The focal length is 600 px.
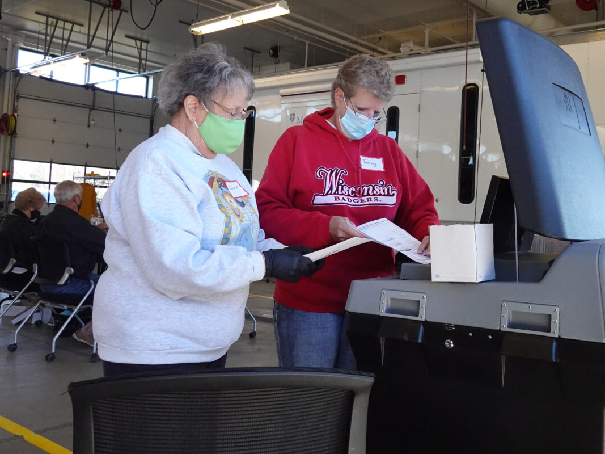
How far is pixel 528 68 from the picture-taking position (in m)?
1.28

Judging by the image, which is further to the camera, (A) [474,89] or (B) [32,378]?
(A) [474,89]

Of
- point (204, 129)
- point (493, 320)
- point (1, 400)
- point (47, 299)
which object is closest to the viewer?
point (493, 320)

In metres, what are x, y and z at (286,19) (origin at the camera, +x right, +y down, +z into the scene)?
(-0.31, -4.05, 11.70)

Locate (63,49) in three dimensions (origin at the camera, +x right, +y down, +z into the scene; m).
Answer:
(-5.93, -4.40, 15.00)

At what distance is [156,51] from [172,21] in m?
2.82

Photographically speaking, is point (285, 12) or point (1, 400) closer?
point (1, 400)

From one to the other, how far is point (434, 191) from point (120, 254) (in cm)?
461

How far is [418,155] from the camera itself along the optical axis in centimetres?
572

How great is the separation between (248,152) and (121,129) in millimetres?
11619

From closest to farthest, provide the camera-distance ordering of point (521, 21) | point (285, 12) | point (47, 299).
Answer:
point (47, 299) → point (285, 12) → point (521, 21)

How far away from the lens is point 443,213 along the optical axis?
557 cm

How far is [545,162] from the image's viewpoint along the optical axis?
121 cm

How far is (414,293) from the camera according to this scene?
1.30 metres

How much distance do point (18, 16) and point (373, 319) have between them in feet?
49.4

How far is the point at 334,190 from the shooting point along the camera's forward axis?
1.81 meters

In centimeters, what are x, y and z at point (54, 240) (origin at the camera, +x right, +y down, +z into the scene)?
(-190, 11, 464)

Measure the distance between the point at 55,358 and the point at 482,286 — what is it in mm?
3984

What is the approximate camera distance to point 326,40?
13093 millimetres

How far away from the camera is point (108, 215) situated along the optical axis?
133cm

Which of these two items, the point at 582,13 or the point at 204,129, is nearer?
the point at 204,129

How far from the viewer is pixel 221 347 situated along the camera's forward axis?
4.44ft

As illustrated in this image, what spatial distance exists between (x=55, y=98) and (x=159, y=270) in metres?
17.0
